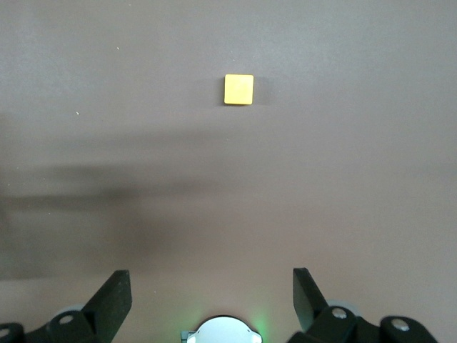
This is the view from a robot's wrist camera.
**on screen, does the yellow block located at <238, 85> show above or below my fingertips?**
above

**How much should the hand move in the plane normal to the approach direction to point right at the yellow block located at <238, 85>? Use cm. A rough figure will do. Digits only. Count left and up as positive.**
(-3, 17)

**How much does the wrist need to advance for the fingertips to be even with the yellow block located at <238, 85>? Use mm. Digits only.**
338

